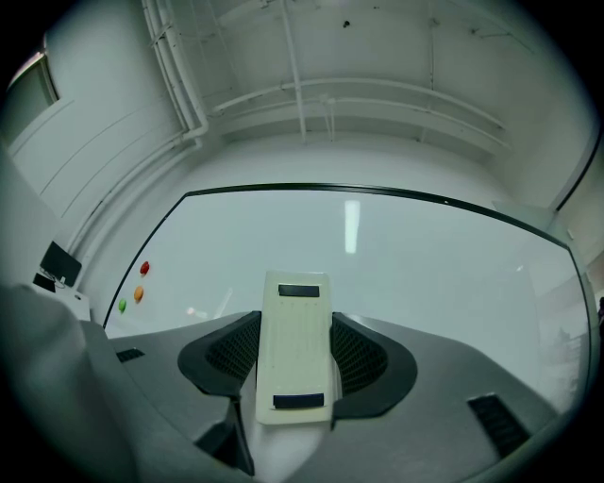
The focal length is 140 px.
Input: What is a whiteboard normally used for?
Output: It is used for writing and drawing with erasable markers.
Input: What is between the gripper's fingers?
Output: It is a pale, flat rectangular object with a dark strip near each end.
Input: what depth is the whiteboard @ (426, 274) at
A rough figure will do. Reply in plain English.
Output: The whiteboard @ (426, 274) lies at roughly 0.12 m from the camera.
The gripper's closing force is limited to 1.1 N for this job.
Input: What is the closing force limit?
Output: 1.1 N
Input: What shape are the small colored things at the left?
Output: Small and rounded
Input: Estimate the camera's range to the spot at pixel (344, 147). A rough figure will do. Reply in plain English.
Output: From where the picture was taken, the spot at pixel (344, 147) is about 1.12 m away.
